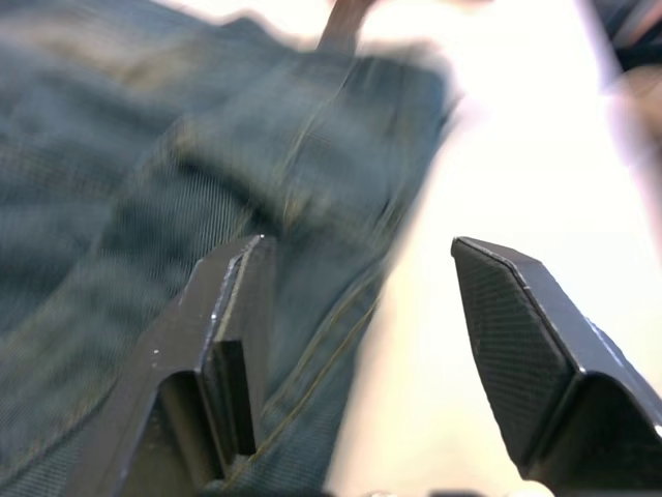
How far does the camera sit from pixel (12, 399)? 4.4 in
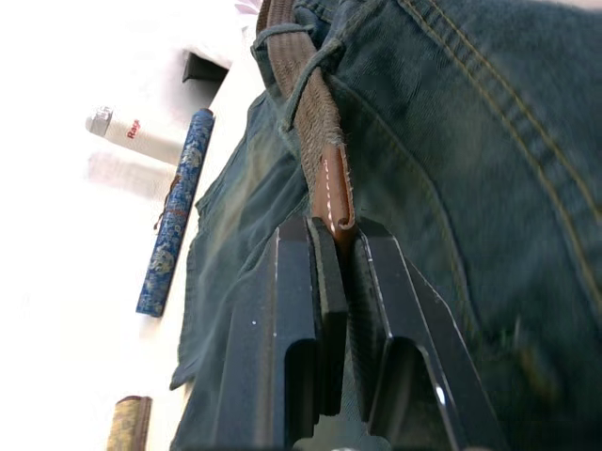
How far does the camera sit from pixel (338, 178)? 3.3 in
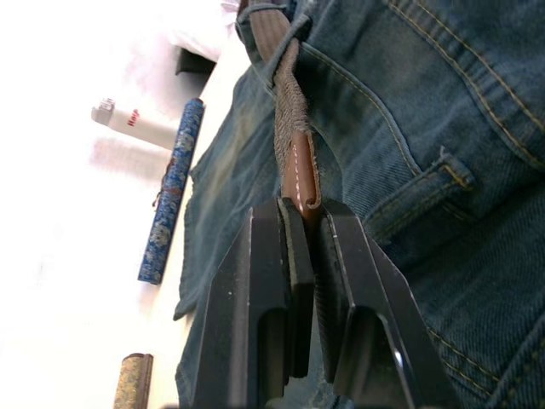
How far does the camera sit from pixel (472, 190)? 4.2 in
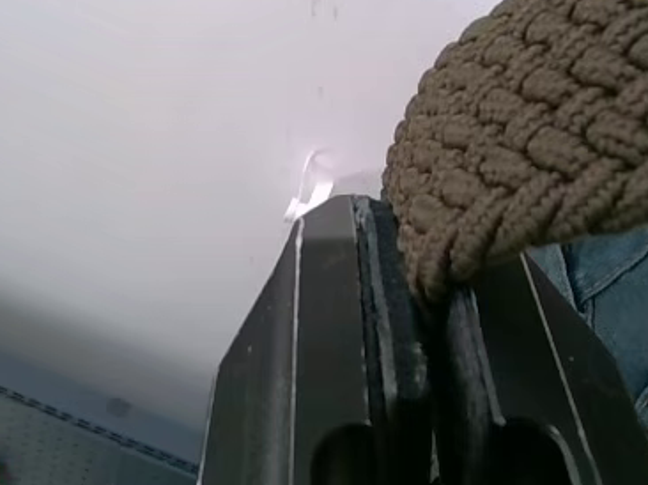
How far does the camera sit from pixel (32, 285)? 40.6 in
